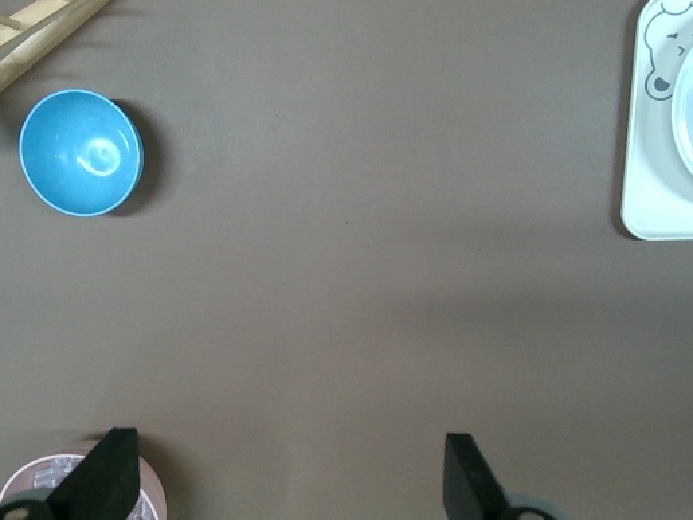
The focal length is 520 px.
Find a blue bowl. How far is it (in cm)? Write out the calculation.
Location: (81, 145)
Endpoints: (34, 107), (126, 198)
Span in the image = sqrt((126 - 34)^2 + (198 - 107)^2) = 129 px
Actual span ≈ 13.5 cm
Distance from the camera = focal length * actual span / span in the image = 520 * 13.5 / 129 = 54.4 cm
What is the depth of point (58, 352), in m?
0.659
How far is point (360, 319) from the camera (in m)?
0.632
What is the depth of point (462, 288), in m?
0.620
